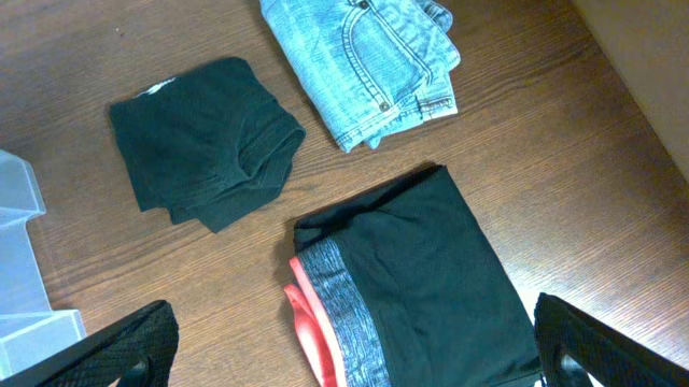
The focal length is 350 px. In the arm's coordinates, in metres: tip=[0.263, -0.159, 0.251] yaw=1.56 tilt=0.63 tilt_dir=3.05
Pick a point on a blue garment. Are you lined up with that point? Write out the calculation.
Blue garment: at (371, 53)
Going straight down, the gripper lands at: (328, 279)
Offset right in the picture ≈ 0.041 m
Offset up in the picture ≈ 0.221 m
Picture right, in the arm's axes = (cos(yaw), sin(yaw)) = (cos(1.56), sin(1.56)) = (0.011, 1.000)
Picture up, in the arm's axes = (-sin(yaw), cos(yaw)) = (-1.000, 0.011)
Move = offset right * picture right + offset up * picture up = 0.041 * (0.011, 1.000) + 0.221 * (-1.000, 0.011) = (-0.221, 0.043) m
Goal = tip + move = (0.263, -0.159) + (-0.221, 0.043) = (0.042, -0.116) m
Distance to move = sqrt((-0.221)^2 + 0.043^2) = 0.225 m
Lined up (within 0.02 m)? 0.225 >= 0.02, so no
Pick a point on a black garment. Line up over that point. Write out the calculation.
Black garment: at (209, 135)
Going straight down, the gripper lands at: (328, 279)
Offset right in the picture ≈ -0.117 m
Offset up in the picture ≈ 0.135 m
Picture right, in the arm's axes = (cos(yaw), sin(yaw)) = (cos(1.56), sin(1.56)) = (0.011, 1.000)
Picture up, in the arm's axes = (-sin(yaw), cos(yaw)) = (-1.000, 0.011)
Move = offset right * picture right + offset up * picture up = -0.117 * (0.011, 1.000) + 0.135 * (-1.000, 0.011) = (-0.136, -0.116) m
Goal = tip + move = (0.263, -0.159) + (-0.136, -0.116) = (0.127, -0.275) m
Distance to move = sqrt((-0.136)^2 + (-0.116)^2) = 0.179 m
Lined up already (within 0.02 m)? 0.179 >= 0.02, so no
